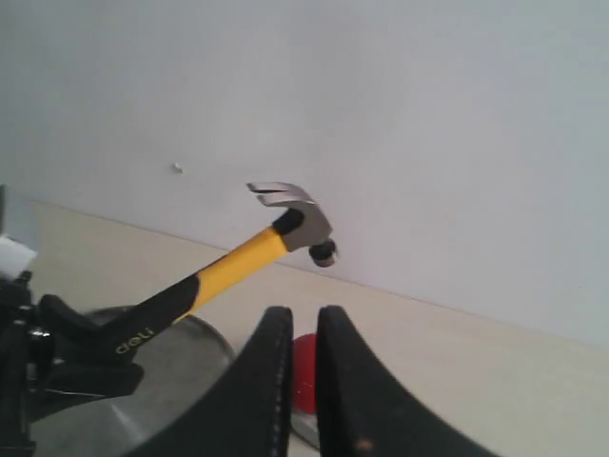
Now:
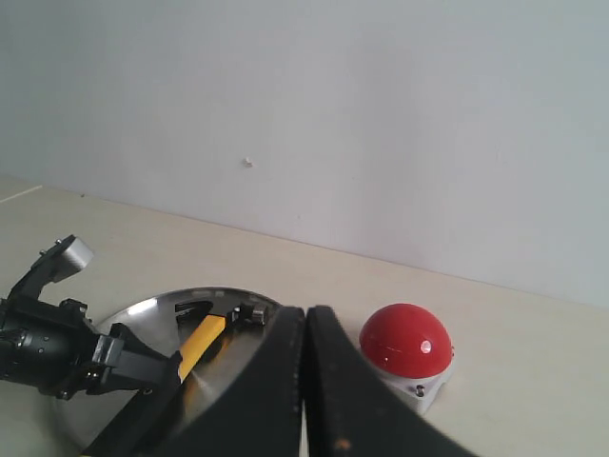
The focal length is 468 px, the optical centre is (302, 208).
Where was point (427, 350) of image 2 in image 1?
hidden
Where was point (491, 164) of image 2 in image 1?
[429, 190]
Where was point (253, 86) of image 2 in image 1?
[187, 93]
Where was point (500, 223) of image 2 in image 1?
[436, 247]
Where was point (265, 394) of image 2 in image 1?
on the gripper
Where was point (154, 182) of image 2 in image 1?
[79, 185]
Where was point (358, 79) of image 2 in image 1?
[298, 96]
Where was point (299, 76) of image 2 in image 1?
[236, 88]
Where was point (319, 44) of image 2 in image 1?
[257, 56]
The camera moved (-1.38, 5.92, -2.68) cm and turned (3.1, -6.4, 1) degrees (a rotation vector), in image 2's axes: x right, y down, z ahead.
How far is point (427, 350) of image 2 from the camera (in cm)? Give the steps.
In image 1: hidden, so can't triangulate
Estimated depth ≈ 44.8 cm
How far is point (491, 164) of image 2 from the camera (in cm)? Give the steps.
In image 1: (429, 190)
Lens distortion: small
Corrected for the turn = (429, 190) rotated by (-3.1, 6.4, -1) degrees = (487, 212)
Shift in y = 212 − 164 = 48 px
Pixels from centre = 212 − 208 = 4 px
Depth = (focal length × move down − pixels from centre × move ahead) ÷ shift = (468 × 5.92 − 4 × (-2.68)) ÷ 48 = (2770.56 − (-10.72)) ÷ 48 = 2781.28 ÷ 48 = 57.9 cm
